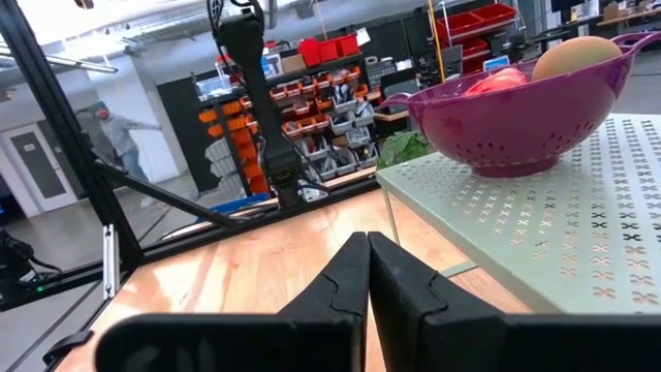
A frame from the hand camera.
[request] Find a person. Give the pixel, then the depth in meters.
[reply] (117,128), 4.6 m
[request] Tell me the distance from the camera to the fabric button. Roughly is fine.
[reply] not in the image
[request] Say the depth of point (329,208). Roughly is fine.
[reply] 0.7 m
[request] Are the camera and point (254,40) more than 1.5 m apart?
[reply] no
